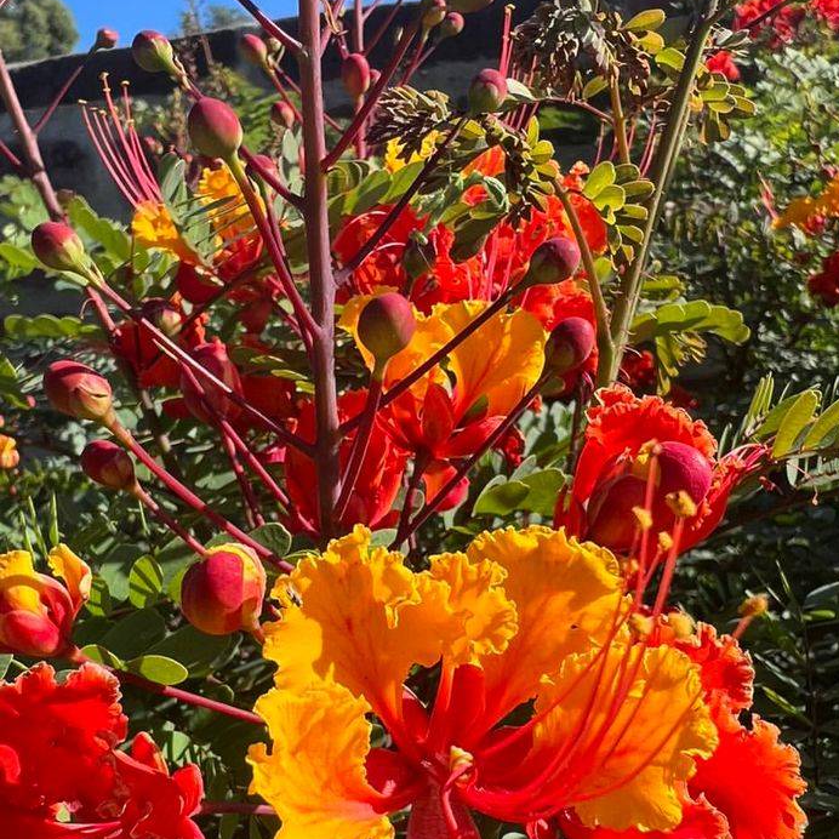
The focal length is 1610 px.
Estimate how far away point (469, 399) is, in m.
0.226
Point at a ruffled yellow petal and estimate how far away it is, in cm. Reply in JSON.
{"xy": [320, 777], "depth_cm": 17.4}
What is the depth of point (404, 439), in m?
0.226
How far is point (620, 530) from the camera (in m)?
0.199
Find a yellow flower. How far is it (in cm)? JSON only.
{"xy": [461, 730], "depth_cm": 19.3}
